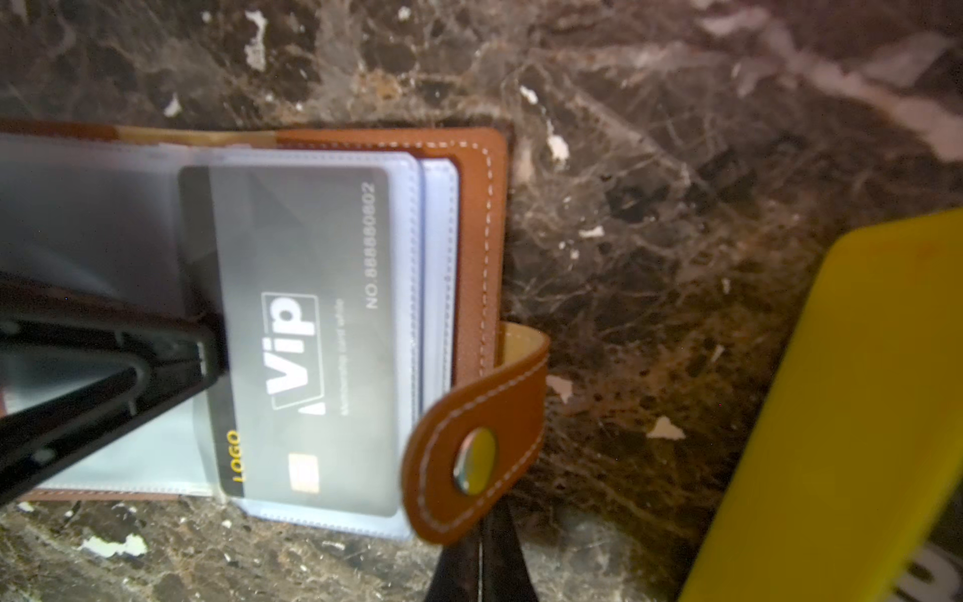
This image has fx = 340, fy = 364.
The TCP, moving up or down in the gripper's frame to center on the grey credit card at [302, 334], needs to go 4 cm up.
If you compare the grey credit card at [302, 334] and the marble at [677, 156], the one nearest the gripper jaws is the grey credit card.
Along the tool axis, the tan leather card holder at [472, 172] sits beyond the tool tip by 2 cm.
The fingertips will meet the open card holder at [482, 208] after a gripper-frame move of 0 cm to the right, 7 cm up and 2 cm forward.
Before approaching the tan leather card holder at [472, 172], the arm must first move 0 cm to the left and 8 cm up.
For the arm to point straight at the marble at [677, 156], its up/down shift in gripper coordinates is 8 cm up.
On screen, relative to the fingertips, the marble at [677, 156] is higher.
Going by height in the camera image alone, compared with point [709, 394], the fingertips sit lower.
